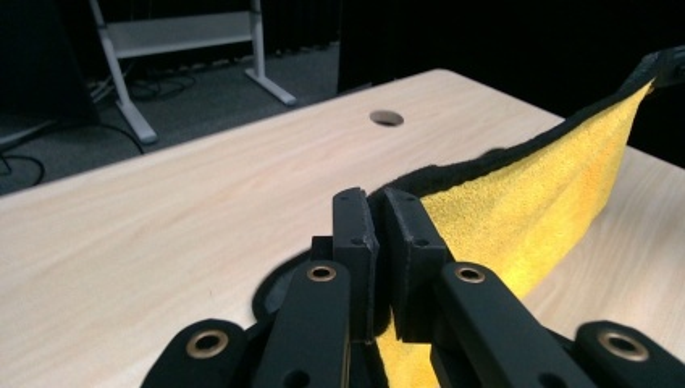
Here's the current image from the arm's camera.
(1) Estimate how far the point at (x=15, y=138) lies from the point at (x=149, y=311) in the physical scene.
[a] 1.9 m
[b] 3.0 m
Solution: a
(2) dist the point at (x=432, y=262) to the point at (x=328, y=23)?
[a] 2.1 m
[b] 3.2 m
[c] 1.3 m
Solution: b
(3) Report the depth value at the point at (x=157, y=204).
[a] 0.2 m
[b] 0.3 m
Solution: b
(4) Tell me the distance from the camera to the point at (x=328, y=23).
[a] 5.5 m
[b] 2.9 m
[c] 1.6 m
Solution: b
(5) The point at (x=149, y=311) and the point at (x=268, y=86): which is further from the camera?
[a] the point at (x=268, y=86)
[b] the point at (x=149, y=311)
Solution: a
